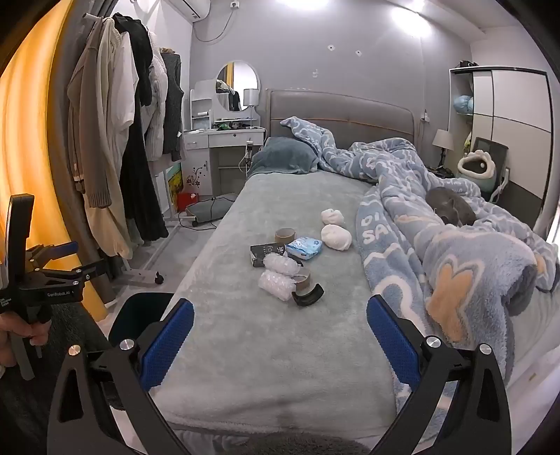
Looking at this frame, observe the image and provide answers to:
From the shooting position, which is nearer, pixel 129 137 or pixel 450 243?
pixel 450 243

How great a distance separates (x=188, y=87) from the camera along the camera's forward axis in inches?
64.20

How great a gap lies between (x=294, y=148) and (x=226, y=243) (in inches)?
36.66

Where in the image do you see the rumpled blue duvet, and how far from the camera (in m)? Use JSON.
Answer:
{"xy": [455, 273], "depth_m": 0.192}

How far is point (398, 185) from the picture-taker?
664 mm

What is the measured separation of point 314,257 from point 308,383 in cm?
27.7

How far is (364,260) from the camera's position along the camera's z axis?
434mm

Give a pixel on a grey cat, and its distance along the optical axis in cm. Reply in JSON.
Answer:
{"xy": [451, 209], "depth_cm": 58.5}

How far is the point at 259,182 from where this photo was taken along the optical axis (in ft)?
3.198

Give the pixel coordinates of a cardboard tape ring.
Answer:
(284, 235)

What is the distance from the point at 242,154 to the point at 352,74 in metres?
1.401

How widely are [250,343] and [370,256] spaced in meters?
0.297

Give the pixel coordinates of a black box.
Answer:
(264, 254)

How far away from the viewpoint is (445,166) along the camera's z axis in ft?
6.128

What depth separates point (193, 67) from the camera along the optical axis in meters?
1.550

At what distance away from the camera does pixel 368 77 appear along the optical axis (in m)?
1.585

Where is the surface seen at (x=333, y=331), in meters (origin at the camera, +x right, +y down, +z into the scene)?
(0.077, 0.137, 0.281)

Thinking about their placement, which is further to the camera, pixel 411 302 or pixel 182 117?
pixel 182 117

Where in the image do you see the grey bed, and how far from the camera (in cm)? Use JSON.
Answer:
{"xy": [244, 350], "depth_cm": 25.1}

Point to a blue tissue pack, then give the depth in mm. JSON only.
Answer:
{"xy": [303, 247], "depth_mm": 459}

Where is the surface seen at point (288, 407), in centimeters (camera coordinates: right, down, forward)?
(0.9, 18.9, 18.1)

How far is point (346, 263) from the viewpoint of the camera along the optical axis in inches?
17.13

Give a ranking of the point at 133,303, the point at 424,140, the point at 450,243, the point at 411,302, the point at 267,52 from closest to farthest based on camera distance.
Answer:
the point at 450,243, the point at 411,302, the point at 133,303, the point at 267,52, the point at 424,140
